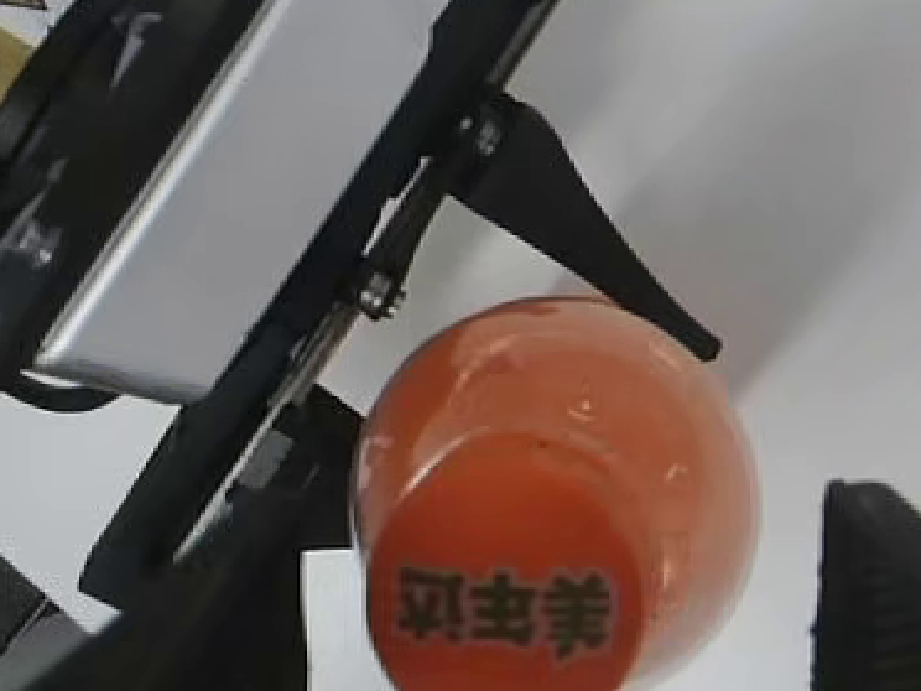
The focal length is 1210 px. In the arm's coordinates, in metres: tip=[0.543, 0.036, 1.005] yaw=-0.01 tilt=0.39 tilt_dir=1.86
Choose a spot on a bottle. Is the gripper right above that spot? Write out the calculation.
Bottle: at (555, 474)
Going straight down, the gripper lands at: (563, 583)
Gap right in the picture: about -0.001 m
Gap up in the picture: about 0.011 m
Picture right, in the arm's axes = (cos(yaw), sin(yaw)) = (cos(-0.01), sin(-0.01)) = (1.000, -0.010)
Picture up, in the arm's axes = (-sin(yaw), cos(yaw)) = (0.010, 1.000)
Move = gap right * picture right + gap up * picture up = -0.001 * (1.000, -0.010) + 0.011 * (0.010, 1.000) = (-0.001, 0.011) m
Target = tip + move = (0.543, 0.036) + (-0.001, 0.011) = (0.542, 0.047) m
Distance to move = sqrt((-0.001)^2 + 0.011^2) = 0.011 m
Lined up (within 0.02 m)? 0.011 < 0.02, so yes
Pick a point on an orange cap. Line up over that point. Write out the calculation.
Orange cap: at (506, 603)
Going straight down, the gripper lands at: (563, 583)
Gap right in the picture: about -0.005 m
Gap up in the picture: about -0.001 m
Picture right, in the arm's axes = (cos(yaw), sin(yaw)) = (cos(-0.01), sin(-0.01)) = (1.000, -0.010)
Picture up, in the arm's axes = (-sin(yaw), cos(yaw)) = (0.010, 1.000)
Move = gap right * picture right + gap up * picture up = -0.005 * (1.000, -0.010) + (-0.001) * (0.010, 1.000) = (-0.005, -0.001) m
Target = tip + move = (0.543, 0.036) + (-0.005, -0.001) = (0.538, 0.035) m
Distance to move = sqrt((-0.005)^2 + (-0.001)^2) = 0.005 m
Lined up before moving (within 0.02 m)? 0.005 < 0.02, so yes
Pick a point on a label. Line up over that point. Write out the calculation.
Label: at (6, 13)
Going straight down, the gripper lands at: (563, 583)
Gap right in the picture: about -0.104 m
Gap up in the picture: about 0.074 m
Picture right, in the arm's axes = (cos(yaw), sin(yaw)) = (cos(-0.01), sin(-0.01)) = (1.000, -0.010)
Picture up, in the arm's axes = (-sin(yaw), cos(yaw)) = (0.010, 1.000)
Move = gap right * picture right + gap up * picture up = -0.104 * (1.000, -0.010) + 0.074 * (0.010, 1.000) = (-0.103, 0.075) m
Target = tip + move = (0.543, 0.036) + (-0.103, 0.075) = (0.440, 0.111) m
Distance to move = sqrt((-0.103)^2 + 0.075^2) = 0.127 m
Lined up before moving (within 0.02 m)? 0.127 >= 0.02, so no
